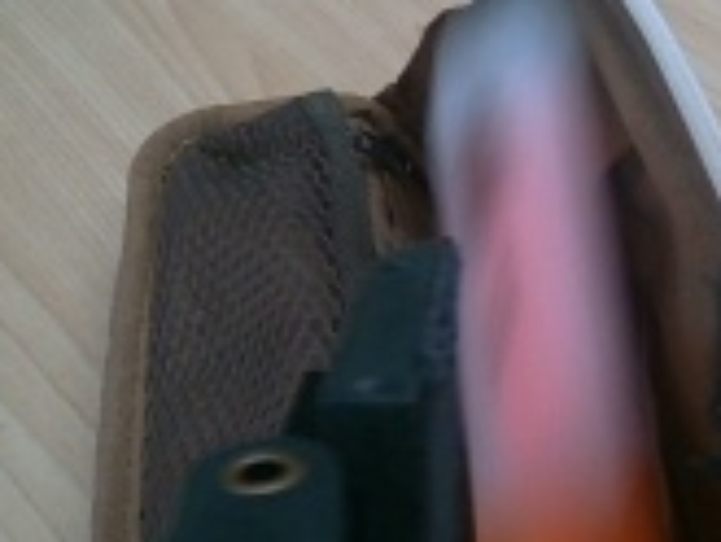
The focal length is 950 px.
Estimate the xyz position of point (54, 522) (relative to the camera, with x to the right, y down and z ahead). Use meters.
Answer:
(-0.066, 0.056, 0.224)

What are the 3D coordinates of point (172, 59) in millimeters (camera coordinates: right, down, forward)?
(-62, -72, 334)

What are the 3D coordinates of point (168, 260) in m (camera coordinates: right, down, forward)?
(-0.041, -0.002, 0.217)

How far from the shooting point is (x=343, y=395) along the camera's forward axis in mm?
75

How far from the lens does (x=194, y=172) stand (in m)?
0.232

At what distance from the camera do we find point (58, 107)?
32.0 cm

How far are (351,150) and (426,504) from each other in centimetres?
15.2

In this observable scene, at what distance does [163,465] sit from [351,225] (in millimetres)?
61

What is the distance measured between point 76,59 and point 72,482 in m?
0.162

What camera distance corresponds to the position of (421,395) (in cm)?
7.5

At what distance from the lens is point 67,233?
0.283 meters

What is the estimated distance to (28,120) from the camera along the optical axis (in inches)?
12.45

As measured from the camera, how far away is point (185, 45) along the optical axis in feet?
1.112

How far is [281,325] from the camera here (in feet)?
0.653

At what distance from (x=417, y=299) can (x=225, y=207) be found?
138 mm

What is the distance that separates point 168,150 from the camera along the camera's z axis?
24.1 cm

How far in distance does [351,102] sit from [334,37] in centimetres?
10.5

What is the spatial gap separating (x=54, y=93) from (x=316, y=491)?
0.283 metres
